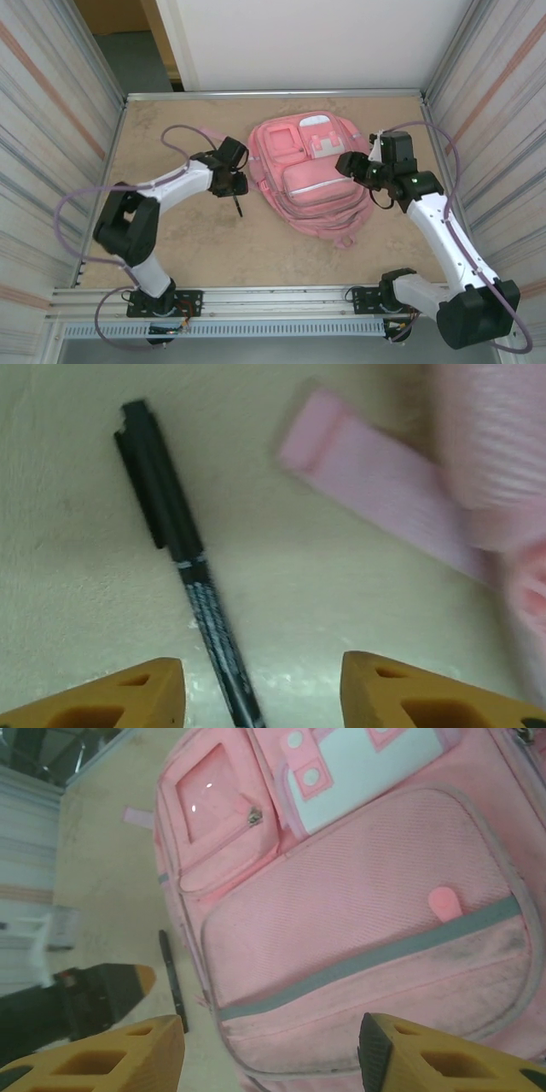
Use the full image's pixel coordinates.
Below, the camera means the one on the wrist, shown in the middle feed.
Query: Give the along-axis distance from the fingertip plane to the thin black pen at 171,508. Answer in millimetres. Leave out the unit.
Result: 42
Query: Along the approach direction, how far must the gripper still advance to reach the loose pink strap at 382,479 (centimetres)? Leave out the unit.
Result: 6.2
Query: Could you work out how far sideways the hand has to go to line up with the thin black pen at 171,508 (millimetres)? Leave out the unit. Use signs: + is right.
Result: -26
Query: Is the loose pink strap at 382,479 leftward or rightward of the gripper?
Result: right
